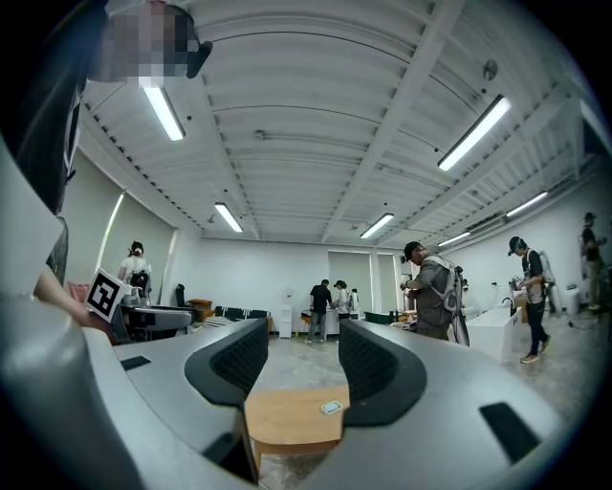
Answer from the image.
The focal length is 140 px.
How far is point <308, 286> from me, looking through this camera?
About 12.9 feet
What's the 3D distance point <390, 255> to point <429, 206>?
About 8.7 feet
So how far away from us is point <275, 127> in this picture?
About 4.4 feet
distance point <275, 127> and point <434, 263>
About 7.0 feet
